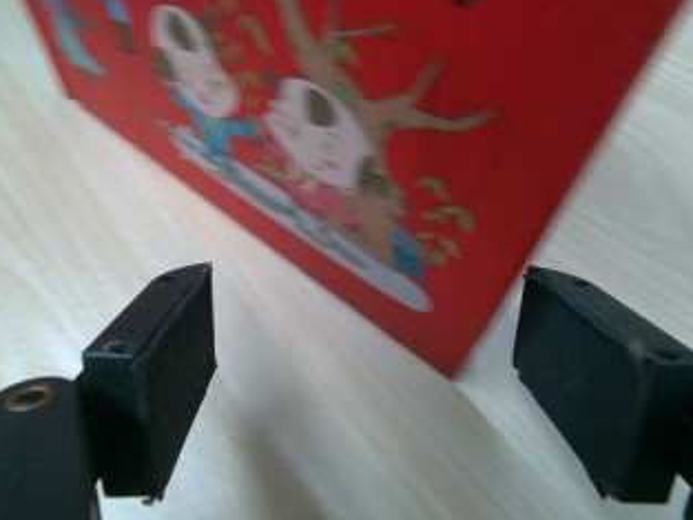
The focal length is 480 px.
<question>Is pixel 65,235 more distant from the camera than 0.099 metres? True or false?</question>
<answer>true</answer>
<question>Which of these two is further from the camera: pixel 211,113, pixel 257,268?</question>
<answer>Pixel 257,268 is farther.</answer>
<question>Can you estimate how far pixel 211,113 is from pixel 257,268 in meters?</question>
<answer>About 0.051 metres, straight-line.</answer>
